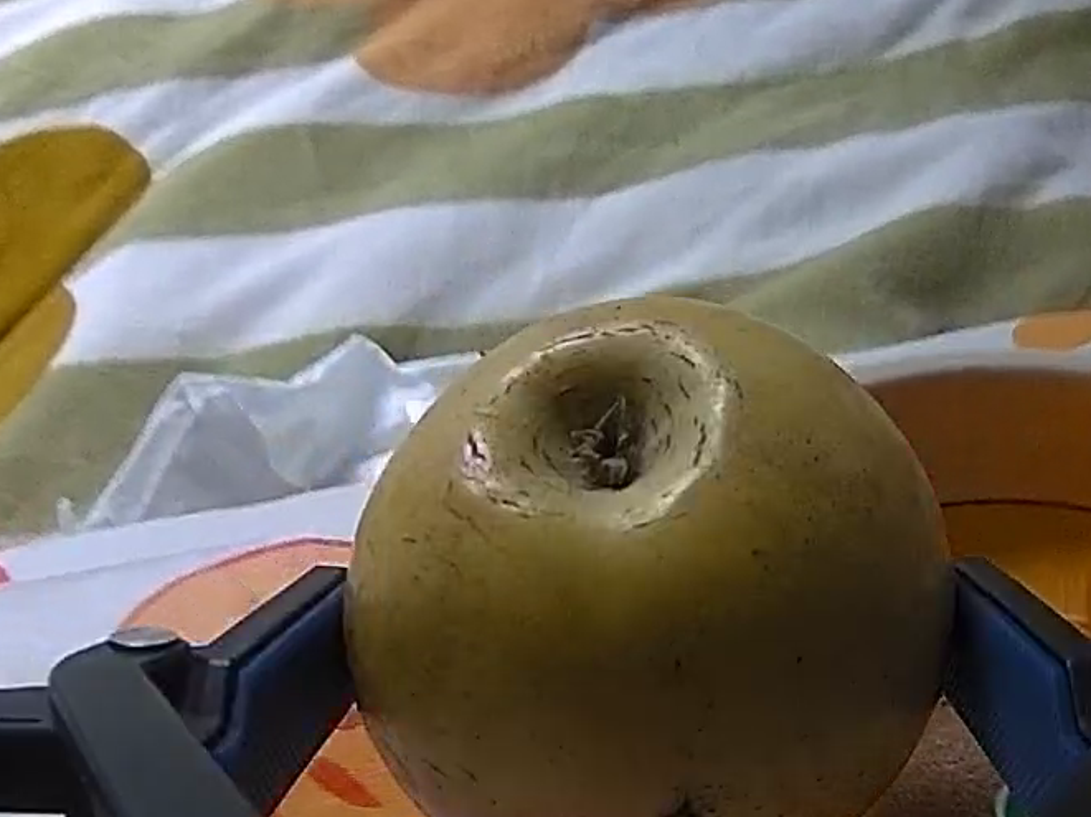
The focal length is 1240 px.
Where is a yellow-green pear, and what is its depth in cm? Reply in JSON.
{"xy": [649, 599], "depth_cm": 10.9}
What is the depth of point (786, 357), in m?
0.127
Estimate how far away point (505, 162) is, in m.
0.597
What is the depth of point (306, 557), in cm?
25.0
